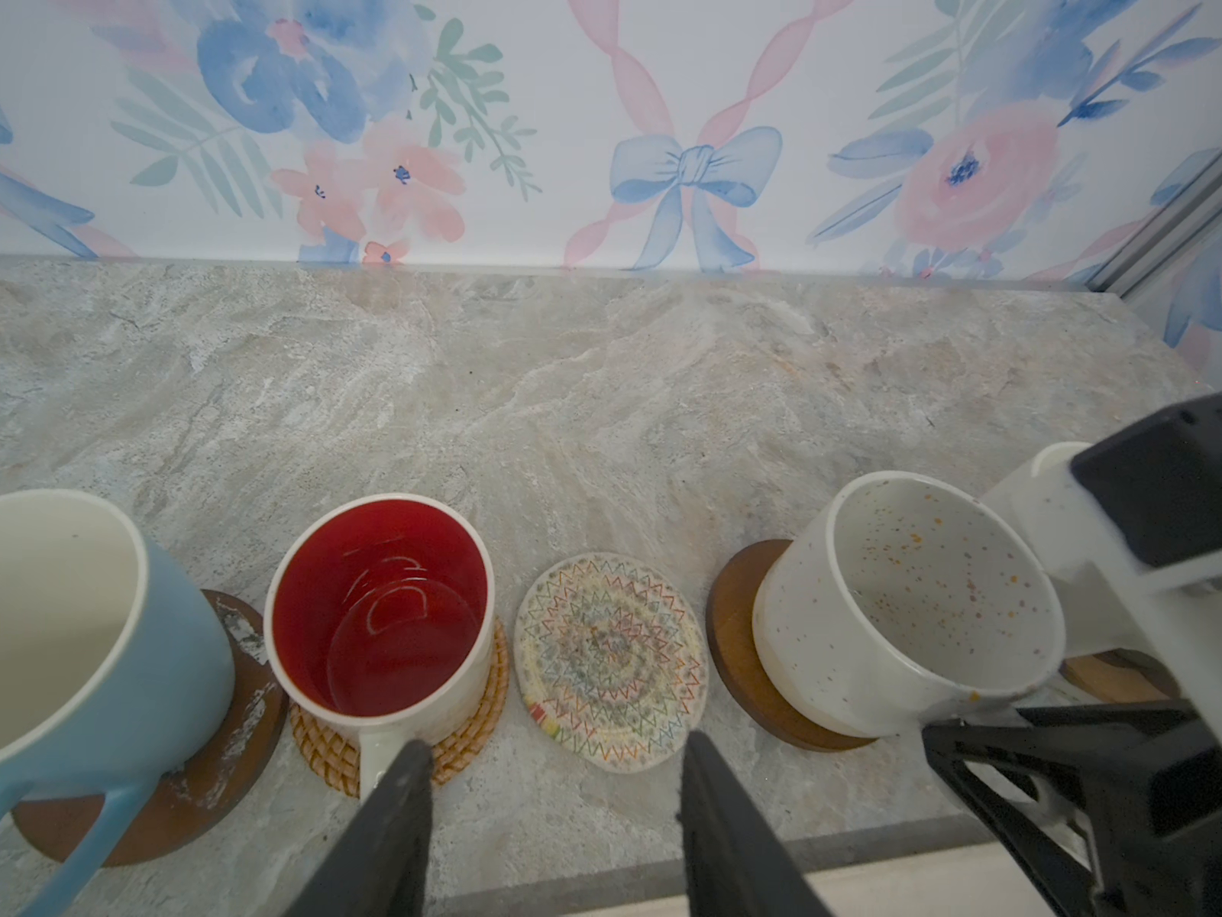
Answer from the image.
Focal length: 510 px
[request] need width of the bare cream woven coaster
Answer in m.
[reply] Looks like 0.101 metres.
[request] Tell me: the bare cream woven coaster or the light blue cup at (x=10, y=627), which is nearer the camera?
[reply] The light blue cup, I think.
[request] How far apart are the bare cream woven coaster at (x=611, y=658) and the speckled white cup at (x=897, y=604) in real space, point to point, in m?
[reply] Best guess: 0.151 metres.
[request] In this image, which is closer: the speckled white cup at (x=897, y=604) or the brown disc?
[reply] Looks like the brown disc.
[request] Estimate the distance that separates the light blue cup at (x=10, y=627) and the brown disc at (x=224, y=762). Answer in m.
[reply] 0.094 metres
